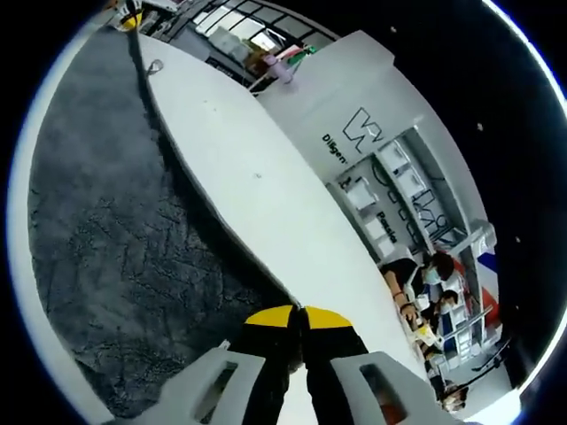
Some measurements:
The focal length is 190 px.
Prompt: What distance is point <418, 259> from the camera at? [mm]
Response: That's 2202 mm.

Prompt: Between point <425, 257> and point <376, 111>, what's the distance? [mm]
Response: roughly 2116 mm

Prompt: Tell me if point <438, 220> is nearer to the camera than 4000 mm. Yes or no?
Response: yes

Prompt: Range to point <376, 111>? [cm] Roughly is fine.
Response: That's 201 cm.

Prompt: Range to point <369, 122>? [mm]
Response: Roughly 2085 mm.

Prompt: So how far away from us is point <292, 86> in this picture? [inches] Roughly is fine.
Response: It's roughly 82 in from the lens.

